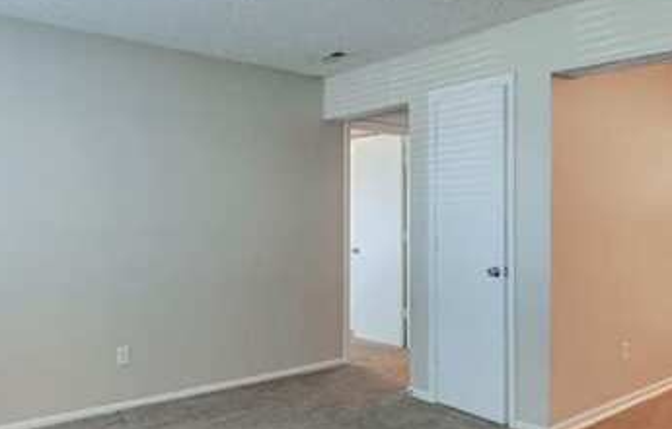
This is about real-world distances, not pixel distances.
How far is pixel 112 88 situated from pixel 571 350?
3.41 metres

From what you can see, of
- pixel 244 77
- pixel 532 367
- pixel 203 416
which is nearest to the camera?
pixel 532 367

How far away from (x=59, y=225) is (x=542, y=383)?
3.13 metres

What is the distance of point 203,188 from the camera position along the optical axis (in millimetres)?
4797

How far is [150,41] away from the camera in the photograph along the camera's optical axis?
4.51 meters

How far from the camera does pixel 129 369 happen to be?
4.52m

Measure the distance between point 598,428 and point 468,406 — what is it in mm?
831

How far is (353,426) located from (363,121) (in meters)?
2.72

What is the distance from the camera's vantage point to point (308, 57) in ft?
15.4

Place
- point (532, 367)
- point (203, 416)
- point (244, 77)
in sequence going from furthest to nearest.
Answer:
point (244, 77) → point (203, 416) → point (532, 367)

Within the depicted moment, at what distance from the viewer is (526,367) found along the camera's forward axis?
3612mm

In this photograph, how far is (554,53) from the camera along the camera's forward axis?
135 inches

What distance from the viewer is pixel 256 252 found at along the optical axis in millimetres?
5036

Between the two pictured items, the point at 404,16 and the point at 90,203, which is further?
the point at 90,203

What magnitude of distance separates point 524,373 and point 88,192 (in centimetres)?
300

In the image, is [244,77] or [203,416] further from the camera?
[244,77]

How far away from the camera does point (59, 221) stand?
4277 mm

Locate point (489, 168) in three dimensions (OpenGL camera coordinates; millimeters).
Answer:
(973, 288, -3837)

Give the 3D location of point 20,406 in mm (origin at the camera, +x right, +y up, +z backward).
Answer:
(-1855, -1158, -4147)

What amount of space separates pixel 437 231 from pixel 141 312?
209cm

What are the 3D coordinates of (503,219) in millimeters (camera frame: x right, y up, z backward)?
(1038, -29, -3748)

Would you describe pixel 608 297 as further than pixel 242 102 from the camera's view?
No

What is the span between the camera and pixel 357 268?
22.5 ft
